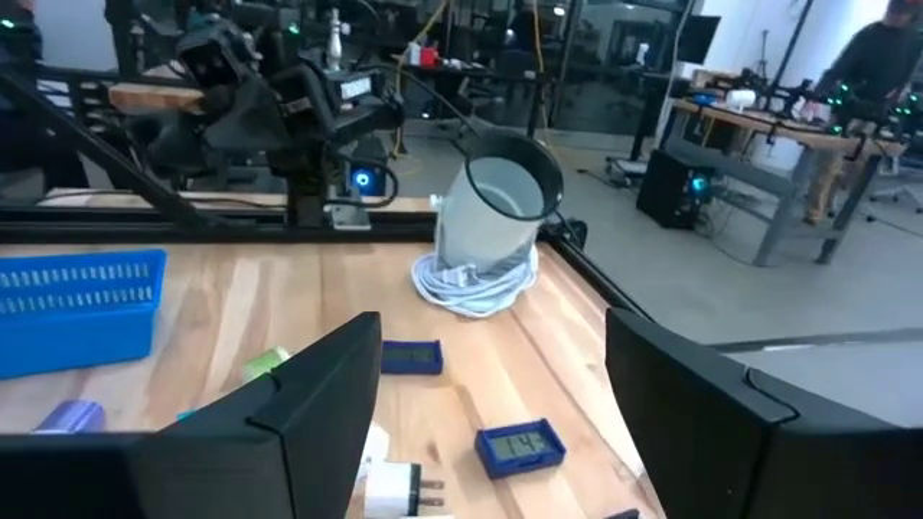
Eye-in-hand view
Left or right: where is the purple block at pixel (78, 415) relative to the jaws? Left.
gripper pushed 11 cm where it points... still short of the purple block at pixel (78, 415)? Yes.
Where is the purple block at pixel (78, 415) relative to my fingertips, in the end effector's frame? Left 26.4 cm; down 15.3 cm; forward 15.7 cm.
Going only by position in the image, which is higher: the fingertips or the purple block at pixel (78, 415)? The fingertips.
